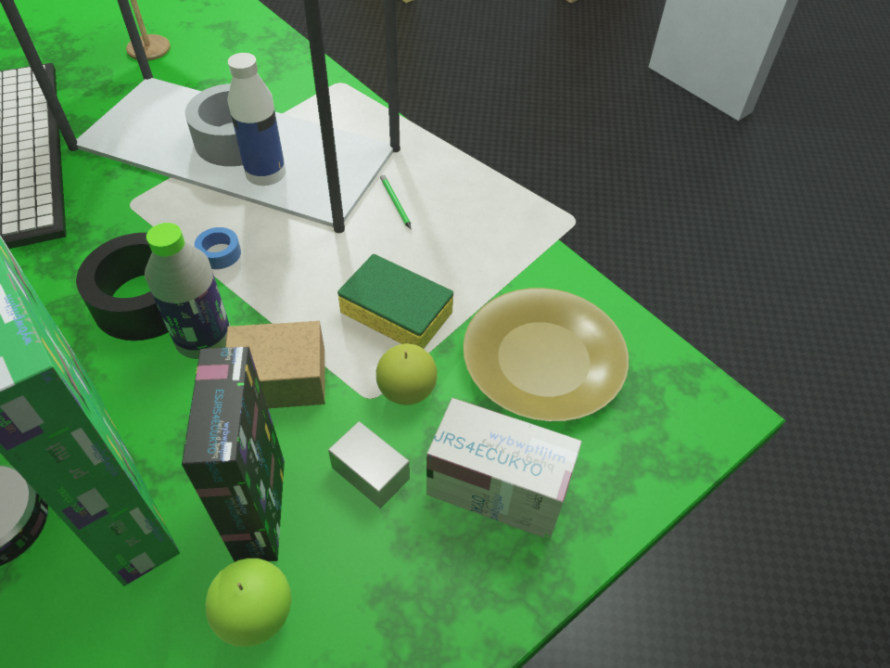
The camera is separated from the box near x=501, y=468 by 606 mm.
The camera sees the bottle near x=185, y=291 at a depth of 682 mm.
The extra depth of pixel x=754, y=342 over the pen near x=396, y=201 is 673 mm.
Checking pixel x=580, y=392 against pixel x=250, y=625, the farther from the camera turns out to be pixel x=580, y=392.
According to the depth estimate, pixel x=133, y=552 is 590 mm from the camera.
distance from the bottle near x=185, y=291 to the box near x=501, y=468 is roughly 331 mm
